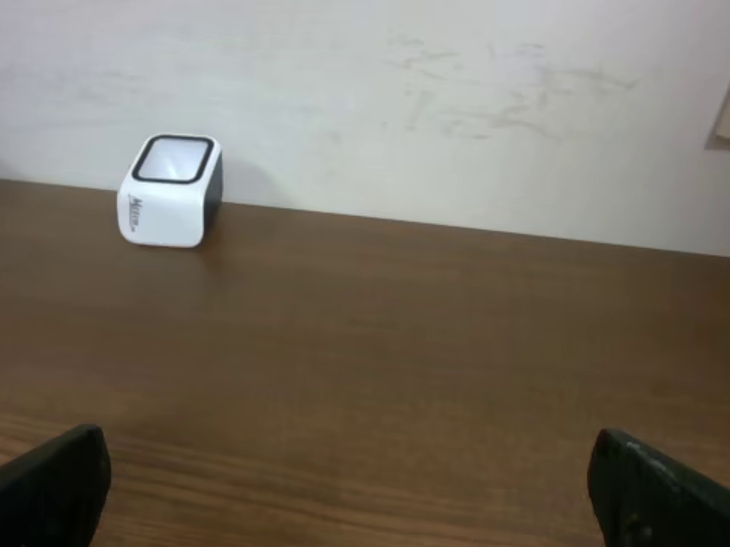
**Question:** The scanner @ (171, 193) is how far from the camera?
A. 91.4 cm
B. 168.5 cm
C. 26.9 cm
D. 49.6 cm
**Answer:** D. 49.6 cm

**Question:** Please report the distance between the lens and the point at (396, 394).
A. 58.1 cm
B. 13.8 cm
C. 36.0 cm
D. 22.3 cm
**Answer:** C. 36.0 cm

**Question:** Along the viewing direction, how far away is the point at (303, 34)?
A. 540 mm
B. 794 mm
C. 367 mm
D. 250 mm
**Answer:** A. 540 mm

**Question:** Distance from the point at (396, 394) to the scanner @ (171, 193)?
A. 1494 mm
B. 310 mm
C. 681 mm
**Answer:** B. 310 mm

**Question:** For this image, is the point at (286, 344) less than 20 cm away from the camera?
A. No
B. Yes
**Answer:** A. No

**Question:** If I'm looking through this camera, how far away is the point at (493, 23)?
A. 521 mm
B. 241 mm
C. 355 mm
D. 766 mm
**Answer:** A. 521 mm

